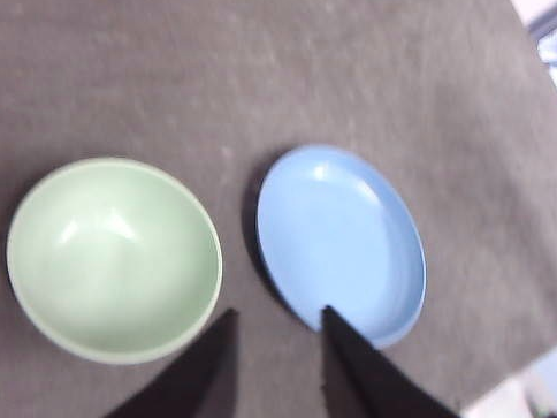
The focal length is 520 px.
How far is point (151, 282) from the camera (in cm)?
38.2
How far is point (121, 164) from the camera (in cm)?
36.3
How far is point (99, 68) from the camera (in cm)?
44.8
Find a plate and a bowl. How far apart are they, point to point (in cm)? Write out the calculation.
Plate: at (340, 243), depth: about 51.3 cm
Bowl: at (114, 259), depth: about 38.0 cm
Offset in the image plane: about 17.9 cm
Depth offset = 51.3 - 38.0 = 13.3 cm
Distance = sqrt(offset in the image plane^2 + depth offset^2) = sqrt(17.9^2 + 13.3^2) = 22.3 cm
